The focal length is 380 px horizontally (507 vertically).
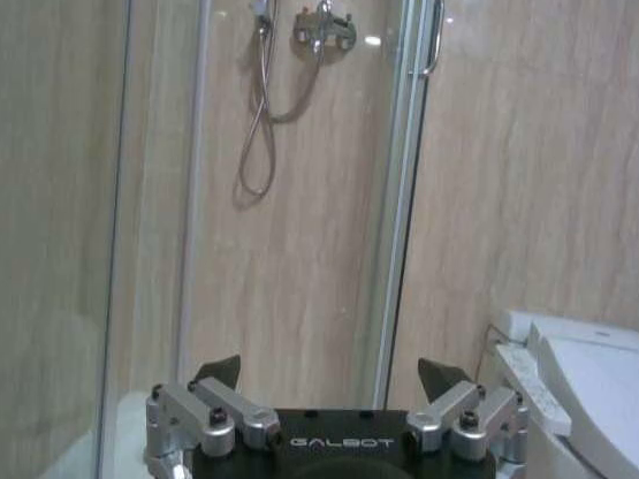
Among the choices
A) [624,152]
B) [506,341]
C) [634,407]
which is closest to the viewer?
[634,407]

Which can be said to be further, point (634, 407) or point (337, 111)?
point (337, 111)

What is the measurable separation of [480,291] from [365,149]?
0.523 metres

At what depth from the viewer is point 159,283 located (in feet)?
4.093

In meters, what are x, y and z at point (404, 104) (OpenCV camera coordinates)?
(0.203, -0.241, 0.891)

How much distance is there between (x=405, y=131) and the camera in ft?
2.813

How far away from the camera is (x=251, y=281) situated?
124.9 centimetres

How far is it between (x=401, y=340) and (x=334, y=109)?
0.613m

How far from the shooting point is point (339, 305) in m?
1.254

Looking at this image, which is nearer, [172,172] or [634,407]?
[634,407]

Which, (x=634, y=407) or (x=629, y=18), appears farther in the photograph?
(x=629, y=18)

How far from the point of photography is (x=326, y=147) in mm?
1233

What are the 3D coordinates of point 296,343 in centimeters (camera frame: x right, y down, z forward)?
(-7.5, 26.1, 126.1)

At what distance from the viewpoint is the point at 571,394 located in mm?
847

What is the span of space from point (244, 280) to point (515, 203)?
91.3 centimetres

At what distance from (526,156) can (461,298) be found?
1.342 feet

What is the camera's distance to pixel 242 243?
1.242 m

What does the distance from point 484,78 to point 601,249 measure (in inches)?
22.64

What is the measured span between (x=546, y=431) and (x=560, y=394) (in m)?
0.104

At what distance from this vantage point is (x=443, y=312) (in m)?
1.259

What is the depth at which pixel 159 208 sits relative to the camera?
48.66 inches

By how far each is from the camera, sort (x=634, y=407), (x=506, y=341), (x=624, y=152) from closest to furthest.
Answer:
(x=634, y=407), (x=506, y=341), (x=624, y=152)

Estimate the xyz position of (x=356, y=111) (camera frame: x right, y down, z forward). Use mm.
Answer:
(122, -316, 1229)
